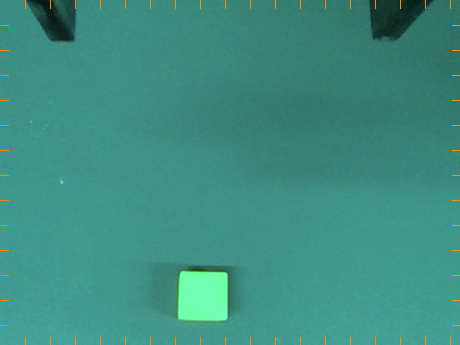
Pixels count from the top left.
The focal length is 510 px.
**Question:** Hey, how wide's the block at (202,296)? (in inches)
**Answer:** 2.1in

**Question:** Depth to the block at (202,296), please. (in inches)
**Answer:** 20.8in

